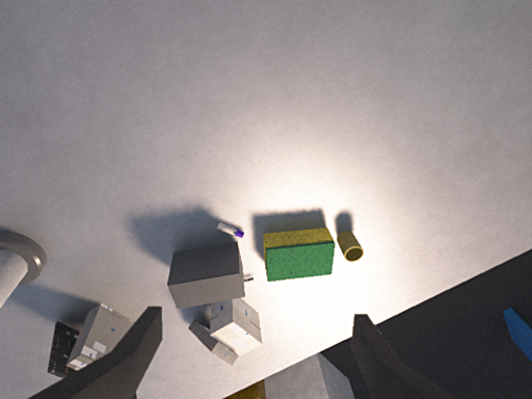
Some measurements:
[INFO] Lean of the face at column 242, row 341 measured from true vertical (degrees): 90 deg
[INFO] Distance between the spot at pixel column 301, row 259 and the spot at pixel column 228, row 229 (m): 0.12 metres
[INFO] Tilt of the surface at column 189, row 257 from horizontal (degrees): 90 deg
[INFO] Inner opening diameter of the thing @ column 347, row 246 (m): 0.03 metres
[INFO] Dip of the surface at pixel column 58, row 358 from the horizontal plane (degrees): 61 deg
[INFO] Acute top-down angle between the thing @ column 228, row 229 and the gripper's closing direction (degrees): 29 deg
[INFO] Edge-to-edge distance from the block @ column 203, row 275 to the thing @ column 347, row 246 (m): 0.16 metres
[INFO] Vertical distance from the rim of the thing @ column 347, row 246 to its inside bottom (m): 0.04 metres
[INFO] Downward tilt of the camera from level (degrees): 57 deg
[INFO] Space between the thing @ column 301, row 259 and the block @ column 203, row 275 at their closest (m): 0.04 metres
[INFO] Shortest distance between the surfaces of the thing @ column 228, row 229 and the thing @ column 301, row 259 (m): 0.03 metres
